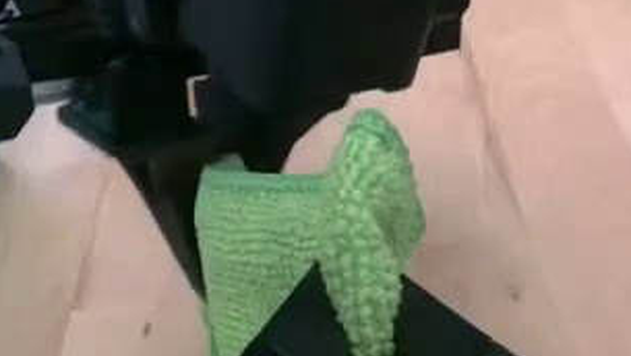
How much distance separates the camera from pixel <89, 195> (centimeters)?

32.4

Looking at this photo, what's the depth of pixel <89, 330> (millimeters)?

269

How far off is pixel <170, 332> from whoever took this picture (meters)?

0.260

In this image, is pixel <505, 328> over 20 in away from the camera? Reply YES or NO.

NO

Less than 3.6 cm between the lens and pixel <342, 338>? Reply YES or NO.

NO

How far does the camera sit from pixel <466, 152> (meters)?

0.288

